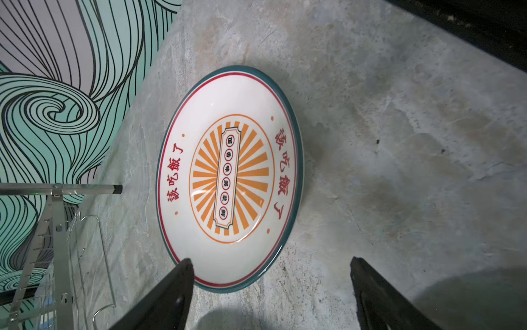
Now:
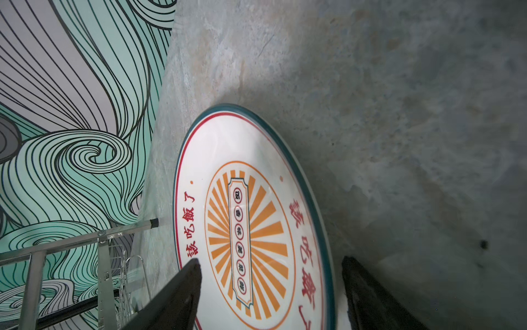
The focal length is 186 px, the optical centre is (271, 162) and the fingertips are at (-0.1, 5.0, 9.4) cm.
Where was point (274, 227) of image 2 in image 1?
[259, 157]
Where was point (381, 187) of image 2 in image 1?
[333, 121]
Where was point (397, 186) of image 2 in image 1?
[342, 119]
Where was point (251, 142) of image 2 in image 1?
[251, 96]
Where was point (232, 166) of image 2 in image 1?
[228, 119]
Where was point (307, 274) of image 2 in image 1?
[284, 177]
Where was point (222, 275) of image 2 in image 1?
[203, 212]
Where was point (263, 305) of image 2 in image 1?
[242, 220]
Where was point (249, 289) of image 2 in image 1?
[230, 213]
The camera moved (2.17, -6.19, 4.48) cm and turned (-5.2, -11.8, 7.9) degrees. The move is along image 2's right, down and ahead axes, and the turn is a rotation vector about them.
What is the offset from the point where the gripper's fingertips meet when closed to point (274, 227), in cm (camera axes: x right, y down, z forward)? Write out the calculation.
Same point in image 1: (259, 157)
Lens distortion: small
Corrected for the turn = (259, 157) rotated by (5.2, 11.8, -7.9) degrees = (296, 139)
Parallax in y = 139 - 227 = -88 px
Pixels from centre = 139 - 162 = -23 px
Depth = (focal length * move down - pixels from centre * move ahead) / parallax = (186 * (-6.19) - (-23) * 4.48) / (-88) = (-1151.34 - (-103.04)) / (-88) = -1048.3 / (-88) = 11.9 cm
Right of the camera: about 0.2 cm
Down from the camera: about 3.9 cm
From the fingertips = (right, down, depth) - fingertips = (0.2, 3.9, 11.9) - (-0.1, 5.0, 9.4) = (0.3, -1.1, 2.5) cm
Between the fingers? no
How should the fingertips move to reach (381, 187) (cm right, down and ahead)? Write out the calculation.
Same point in image 1: (333, 121)
Lens distortion: small
Corrected for the turn = (333, 121) rotated by (5.2, 11.8, -7.9) degrees = (373, 86)
Parallax in y = 86 - 187 = -101 px
Pixels from centre = 86 - 162 = -76 px
Depth = (focal length * move down - pixels from centre * move ahead) / parallax = (186 * (-6.19) - (-76) * 4.48) / (-101) = (-1151.34 - (-340.48)) / (-101) = -810.86 / (-101) = 8.0 cm
Right of the camera = (x - centre x) * depth / focal length = (381 - 271) * 8.0 / 186 = 4.7 cm
Down from the camera = (y - centre y) * depth / focal length = (187 - 162) * 8.0 / 186 = 1.1 cm
From the fingertips = (right, down, depth) - fingertips = (4.7, 1.1, 8.0) - (-0.1, 5.0, 9.4) = (4.8, -3.9, -1.4) cm
Between the fingers? no
